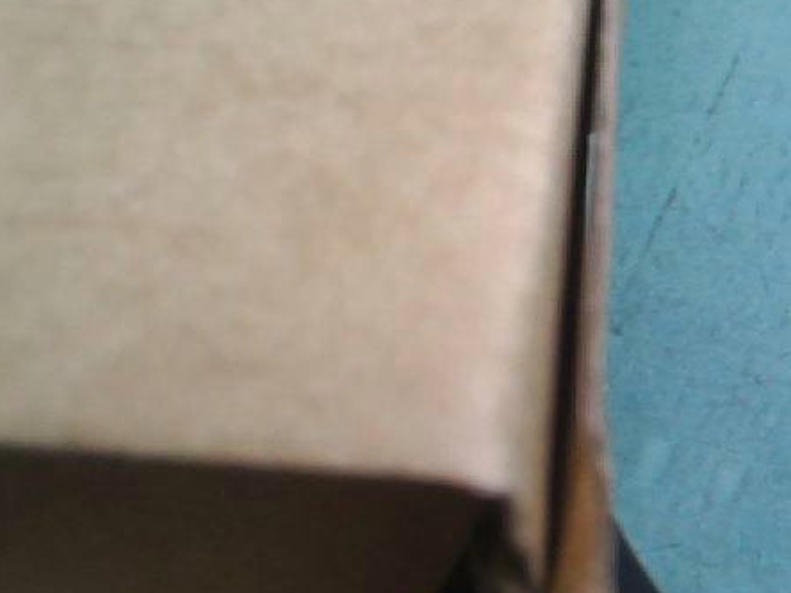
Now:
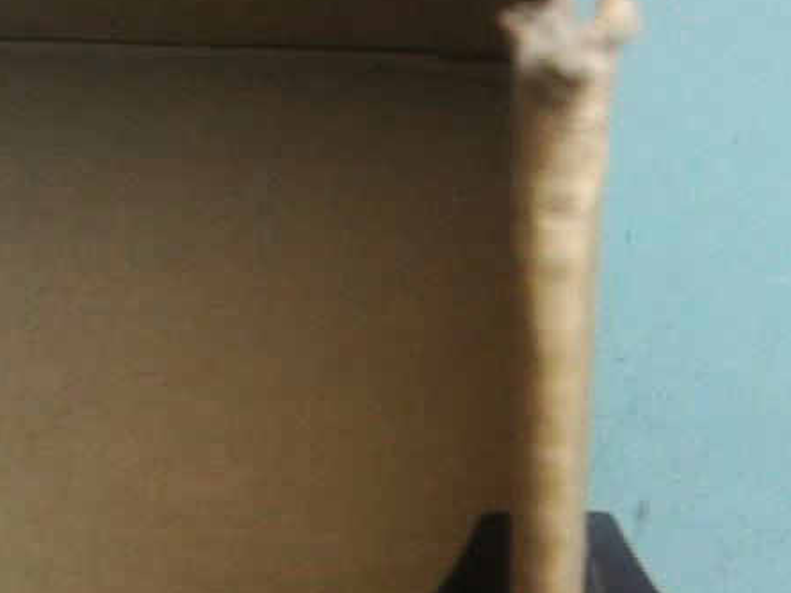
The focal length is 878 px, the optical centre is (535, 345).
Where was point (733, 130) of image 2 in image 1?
out of view
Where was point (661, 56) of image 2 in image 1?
out of view
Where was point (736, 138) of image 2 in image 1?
out of view
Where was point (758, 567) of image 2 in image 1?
out of view
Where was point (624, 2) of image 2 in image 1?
out of view
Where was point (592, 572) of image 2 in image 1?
on the gripper
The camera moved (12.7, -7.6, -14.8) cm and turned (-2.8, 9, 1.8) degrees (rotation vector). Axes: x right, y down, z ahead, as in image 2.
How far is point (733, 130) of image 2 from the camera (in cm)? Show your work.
Match in image 1: out of view, so can't triangulate
Estimated depth ~ 48.9 cm
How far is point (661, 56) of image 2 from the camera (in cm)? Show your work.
Match in image 1: out of view, so can't triangulate
Estimated depth ~ 50.0 cm
